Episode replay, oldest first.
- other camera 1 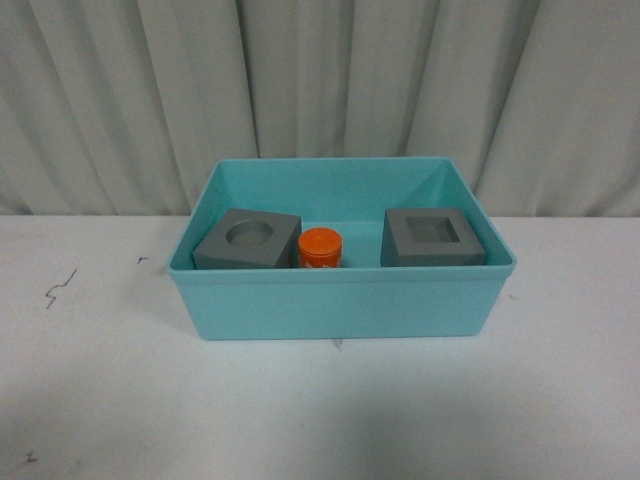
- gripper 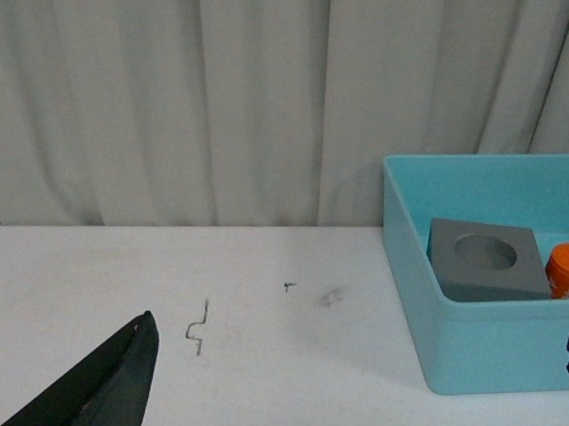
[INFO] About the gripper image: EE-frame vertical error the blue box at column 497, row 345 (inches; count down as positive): +8
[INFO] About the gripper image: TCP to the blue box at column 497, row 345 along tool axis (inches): 7
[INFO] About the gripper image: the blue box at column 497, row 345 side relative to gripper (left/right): right
